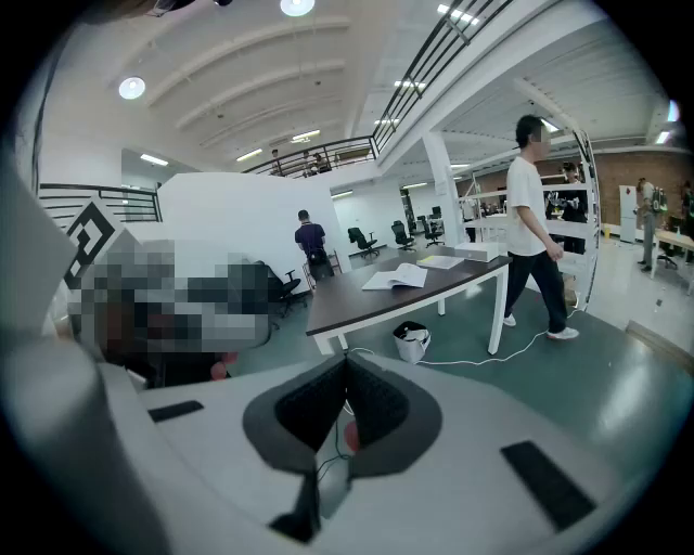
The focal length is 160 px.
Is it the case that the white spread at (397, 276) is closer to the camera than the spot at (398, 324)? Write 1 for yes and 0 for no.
1
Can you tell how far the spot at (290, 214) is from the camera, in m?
3.02
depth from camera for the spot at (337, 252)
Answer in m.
3.31
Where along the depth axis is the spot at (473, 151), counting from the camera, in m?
3.22
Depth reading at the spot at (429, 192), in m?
5.44
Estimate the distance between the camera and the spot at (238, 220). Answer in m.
2.84
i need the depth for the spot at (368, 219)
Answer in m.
5.65
